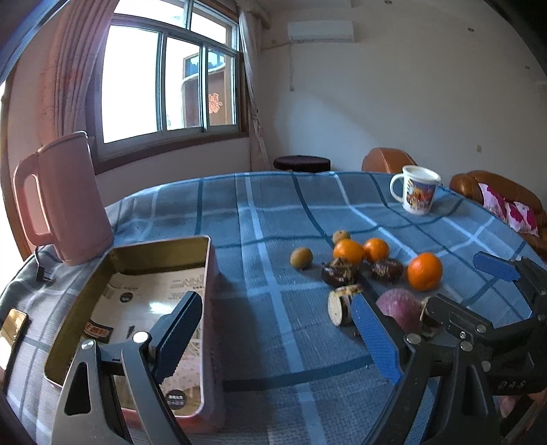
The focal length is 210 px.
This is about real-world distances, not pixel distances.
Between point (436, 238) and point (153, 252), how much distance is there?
0.464 m

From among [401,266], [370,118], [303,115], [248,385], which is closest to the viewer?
[248,385]

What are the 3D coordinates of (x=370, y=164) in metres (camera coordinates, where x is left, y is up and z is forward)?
(-0.825, 0.617, 1.608)

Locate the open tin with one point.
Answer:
(201, 261)

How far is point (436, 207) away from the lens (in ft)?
1.336

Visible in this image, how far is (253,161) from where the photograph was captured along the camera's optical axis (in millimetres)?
2447

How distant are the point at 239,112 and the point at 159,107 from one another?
1.159 metres

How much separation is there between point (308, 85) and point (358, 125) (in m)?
0.770

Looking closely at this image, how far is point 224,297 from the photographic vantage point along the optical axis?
0.213 m

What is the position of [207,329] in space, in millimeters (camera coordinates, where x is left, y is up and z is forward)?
(48, -66, 134)

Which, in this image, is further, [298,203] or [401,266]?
[298,203]

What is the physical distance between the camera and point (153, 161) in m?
1.134

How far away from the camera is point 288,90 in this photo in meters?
2.144

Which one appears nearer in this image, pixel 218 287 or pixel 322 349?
pixel 322 349

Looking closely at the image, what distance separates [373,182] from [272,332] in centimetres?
44.4

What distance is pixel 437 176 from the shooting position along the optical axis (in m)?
0.365

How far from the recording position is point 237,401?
4.52 inches

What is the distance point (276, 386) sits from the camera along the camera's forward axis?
12.6 centimetres
